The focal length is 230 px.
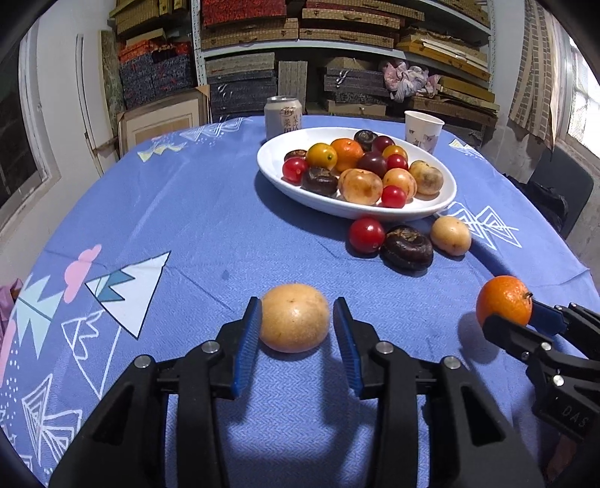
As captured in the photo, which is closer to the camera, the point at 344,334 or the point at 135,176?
the point at 344,334

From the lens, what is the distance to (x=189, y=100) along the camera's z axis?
3.212 ft

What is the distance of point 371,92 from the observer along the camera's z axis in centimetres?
104.8

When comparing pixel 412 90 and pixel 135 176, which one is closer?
pixel 135 176

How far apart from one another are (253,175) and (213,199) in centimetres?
6.8

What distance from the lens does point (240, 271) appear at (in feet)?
0.59

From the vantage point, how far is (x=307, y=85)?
1.16 meters

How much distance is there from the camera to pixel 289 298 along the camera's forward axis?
0.407ft

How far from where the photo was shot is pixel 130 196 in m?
0.28

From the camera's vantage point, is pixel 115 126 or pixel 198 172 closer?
pixel 198 172

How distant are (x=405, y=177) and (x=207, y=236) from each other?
21.6cm

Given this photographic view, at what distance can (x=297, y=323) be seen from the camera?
0.12 metres

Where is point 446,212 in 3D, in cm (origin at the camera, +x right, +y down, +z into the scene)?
(18.5, -4.3, 24.0)

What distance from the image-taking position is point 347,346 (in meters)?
0.09

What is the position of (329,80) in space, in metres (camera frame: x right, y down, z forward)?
(0.180, -0.921, 1.024)

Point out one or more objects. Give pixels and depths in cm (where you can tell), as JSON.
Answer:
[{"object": "cherry tomato", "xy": [366, 235], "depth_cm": 17.7}, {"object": "paper cup", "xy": [423, 129], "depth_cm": 29.8}, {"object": "mandarin", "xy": [503, 300]}, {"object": "blue tablecloth", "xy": [180, 210], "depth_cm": 24.6}, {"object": "drink can", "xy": [283, 116], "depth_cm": 33.0}, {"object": "yellow-tan round fruit", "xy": [294, 317], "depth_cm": 11.8}]

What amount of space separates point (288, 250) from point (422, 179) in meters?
0.17

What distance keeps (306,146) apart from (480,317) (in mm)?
322
